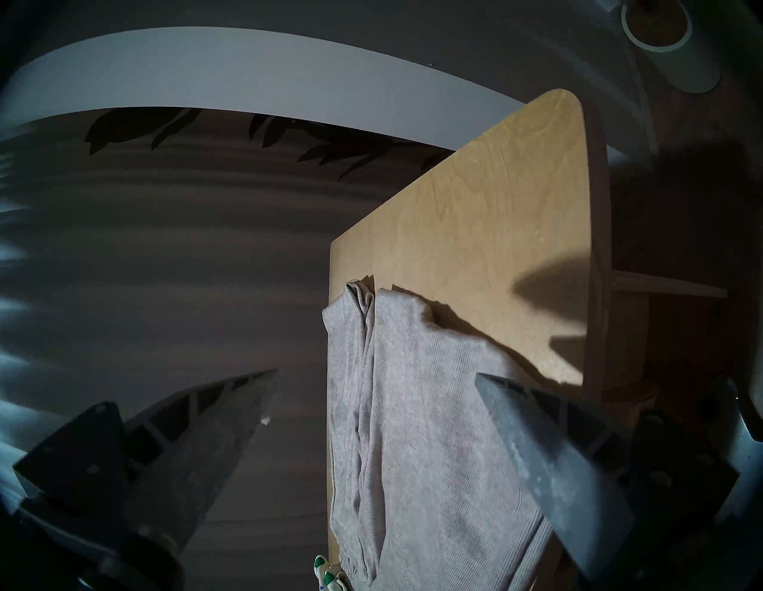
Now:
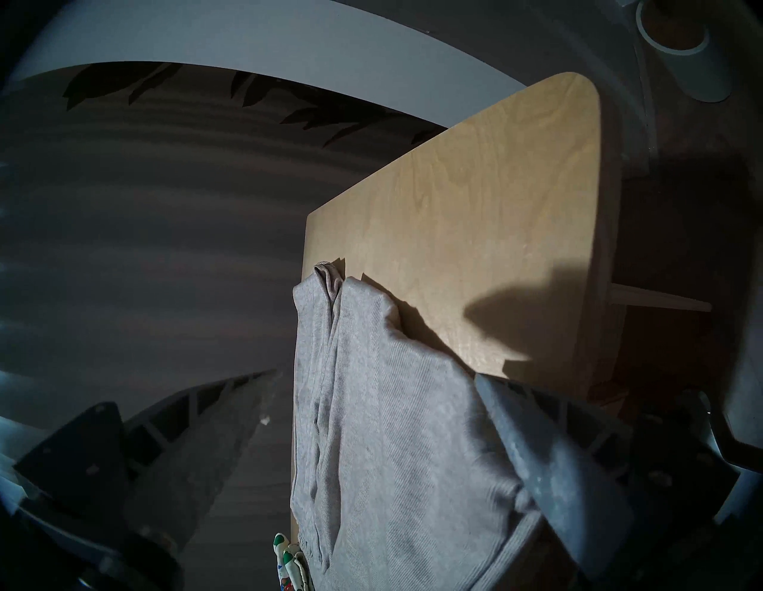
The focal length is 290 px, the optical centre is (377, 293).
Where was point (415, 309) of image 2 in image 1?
[446, 305]
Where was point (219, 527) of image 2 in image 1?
[254, 559]
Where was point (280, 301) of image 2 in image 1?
[306, 328]
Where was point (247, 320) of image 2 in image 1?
[276, 349]
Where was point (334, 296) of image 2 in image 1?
[366, 309]
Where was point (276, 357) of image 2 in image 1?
[305, 384]
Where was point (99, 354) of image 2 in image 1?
[133, 389]
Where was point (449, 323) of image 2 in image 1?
[479, 309]
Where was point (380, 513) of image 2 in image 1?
[428, 505]
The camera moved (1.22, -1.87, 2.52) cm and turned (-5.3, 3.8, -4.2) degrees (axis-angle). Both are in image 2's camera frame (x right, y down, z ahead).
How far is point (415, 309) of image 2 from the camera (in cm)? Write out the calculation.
Same point in image 1: (446, 305)
Lens distortion: small
With the camera's turn undone = (446, 305) rotated by (5.3, -3.8, 4.2) degrees = (426, 282)
Disparity in y = 282 - 309 = -27 px
Pixels from centre = 282 - 293 = -11 px
Depth = (focal length * move down - pixels from centre * move ahead) / disparity = (290 * (-1.87) - (-11) * 2.52) / (-27) = (-542.3 - (-27.72)) / (-27) = -514.58 / (-27) = 19.1 cm
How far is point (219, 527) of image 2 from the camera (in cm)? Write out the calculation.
Same point in image 1: (254, 559)
Lens distortion: too large to triangulate
Estimated depth ≈ 111.3 cm
